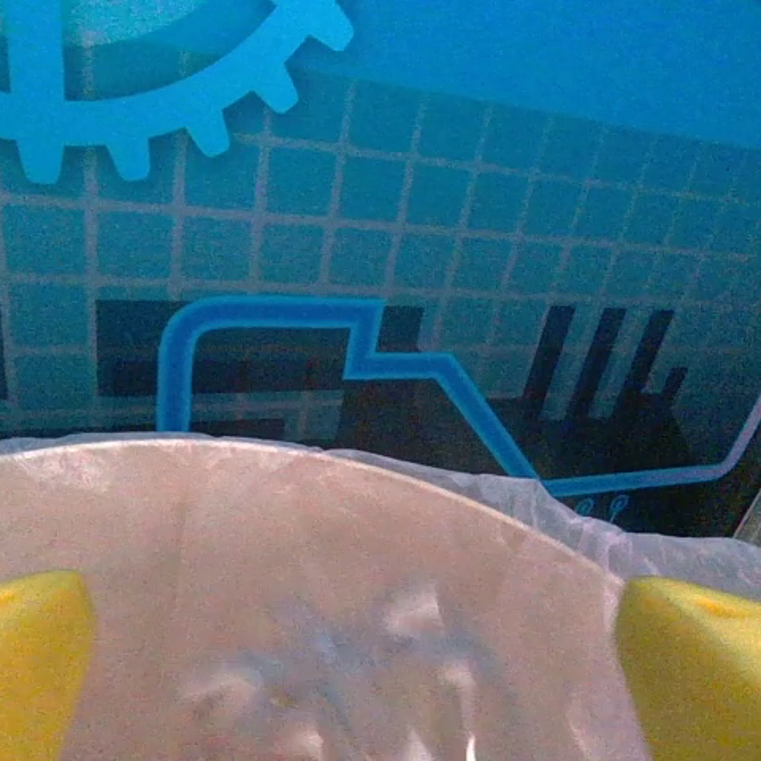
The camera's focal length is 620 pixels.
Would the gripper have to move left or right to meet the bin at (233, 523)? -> left
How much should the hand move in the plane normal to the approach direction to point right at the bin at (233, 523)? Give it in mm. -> left by 37 millimeters; down by 55 millimeters
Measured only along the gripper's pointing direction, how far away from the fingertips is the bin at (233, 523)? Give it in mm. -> 83 millimeters
